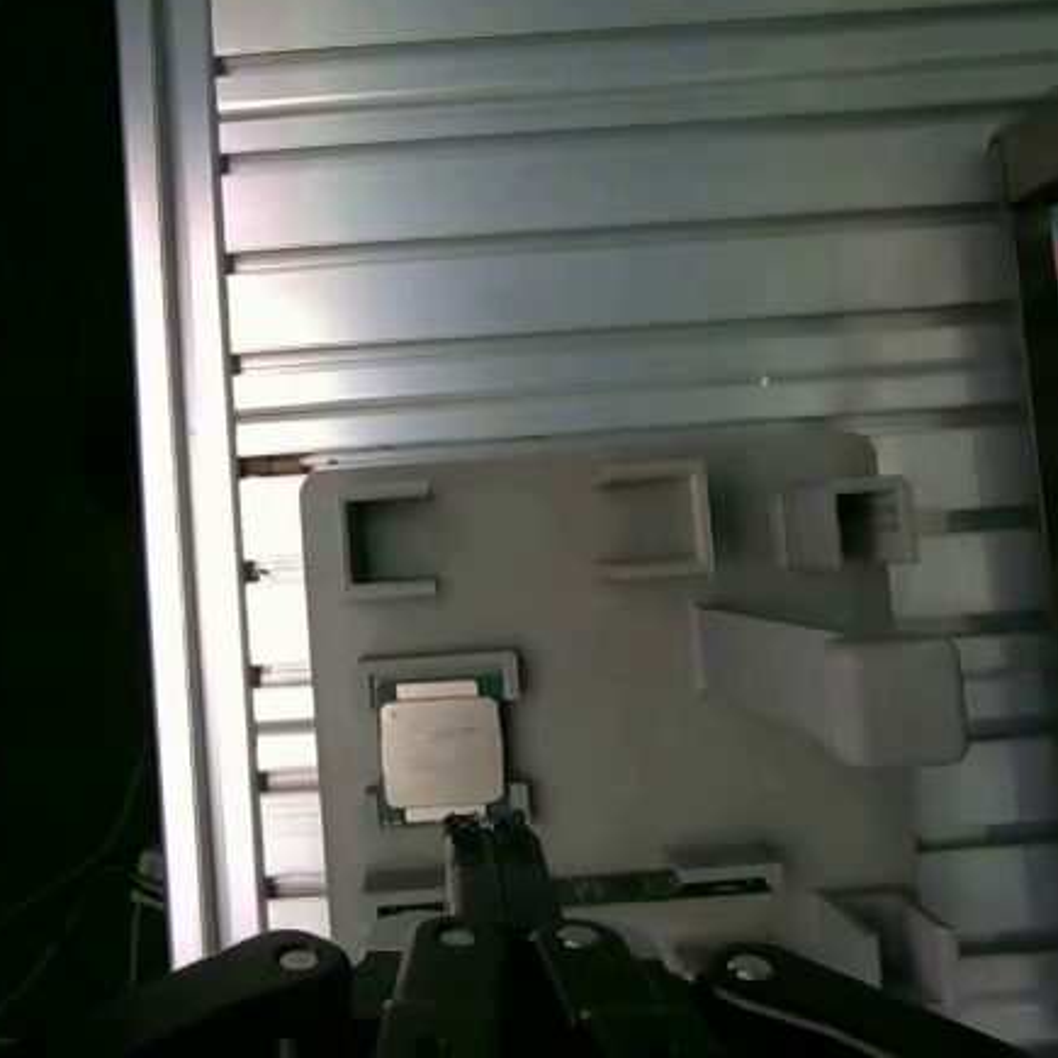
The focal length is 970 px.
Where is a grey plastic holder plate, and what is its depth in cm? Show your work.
Location: (567, 558)
Endpoints: (578, 448), (622, 869)
Apparent span = sqrt((622 - 578)^2 + (869 - 448)^2) = 423 px
Actual span ≈ 15.7 cm
Depth = focal length * actual span / apparent span = 970 * 15.7 / 423 = 36.0 cm
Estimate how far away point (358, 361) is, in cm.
37.3
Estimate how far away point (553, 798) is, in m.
0.355
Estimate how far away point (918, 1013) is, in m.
0.096
